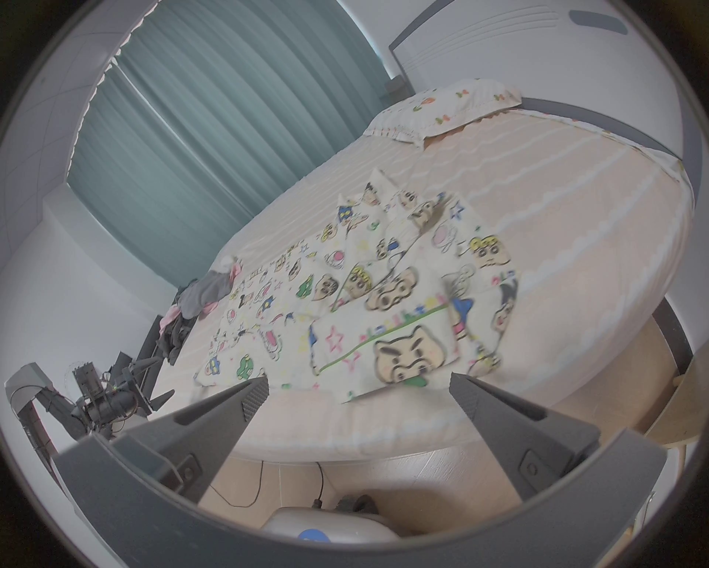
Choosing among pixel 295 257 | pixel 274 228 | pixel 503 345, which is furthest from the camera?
pixel 274 228

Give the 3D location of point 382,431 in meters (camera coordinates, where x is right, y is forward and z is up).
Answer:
(0.026, 0.149, -0.136)

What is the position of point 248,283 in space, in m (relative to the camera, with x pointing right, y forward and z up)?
(-0.302, 0.503, 0.002)

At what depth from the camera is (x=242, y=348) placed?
0.299 m

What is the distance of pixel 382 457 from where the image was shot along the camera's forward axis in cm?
14.3

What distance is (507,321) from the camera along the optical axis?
0.134 metres

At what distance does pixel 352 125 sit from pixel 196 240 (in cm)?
188.3

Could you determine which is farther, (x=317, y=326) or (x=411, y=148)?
(x=411, y=148)

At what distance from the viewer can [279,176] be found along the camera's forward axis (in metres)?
1.434

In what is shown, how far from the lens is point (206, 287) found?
0.601m

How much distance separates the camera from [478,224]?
18.6 centimetres

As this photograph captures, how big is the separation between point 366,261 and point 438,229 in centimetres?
11.0

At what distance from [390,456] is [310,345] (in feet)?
0.478

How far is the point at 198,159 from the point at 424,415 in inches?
82.23

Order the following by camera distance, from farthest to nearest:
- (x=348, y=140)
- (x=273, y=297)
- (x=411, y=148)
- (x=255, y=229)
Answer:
(x=348, y=140), (x=255, y=229), (x=411, y=148), (x=273, y=297)

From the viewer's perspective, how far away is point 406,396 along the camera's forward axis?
15.1 cm

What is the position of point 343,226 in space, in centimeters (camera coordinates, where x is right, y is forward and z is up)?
(-2.1, 38.2, 11.8)

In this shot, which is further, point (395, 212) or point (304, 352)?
point (395, 212)

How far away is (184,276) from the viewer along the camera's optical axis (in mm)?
1897

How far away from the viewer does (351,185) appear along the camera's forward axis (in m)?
0.531

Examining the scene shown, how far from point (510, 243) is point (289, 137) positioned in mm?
1690

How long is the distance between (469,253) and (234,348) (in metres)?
0.399

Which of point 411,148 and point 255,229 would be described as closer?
point 411,148
